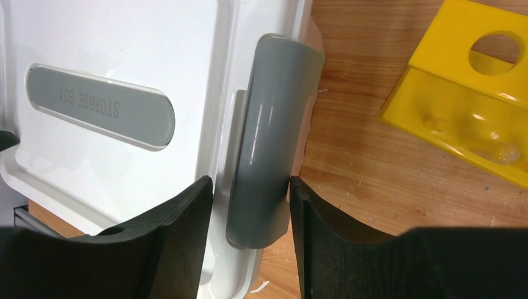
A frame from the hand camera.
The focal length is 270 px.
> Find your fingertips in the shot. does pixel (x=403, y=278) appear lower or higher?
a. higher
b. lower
b
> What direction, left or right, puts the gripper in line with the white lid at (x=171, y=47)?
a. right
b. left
b
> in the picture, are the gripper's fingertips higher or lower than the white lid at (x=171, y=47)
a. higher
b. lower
b
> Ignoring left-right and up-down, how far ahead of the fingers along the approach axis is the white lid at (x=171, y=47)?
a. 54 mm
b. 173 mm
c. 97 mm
a
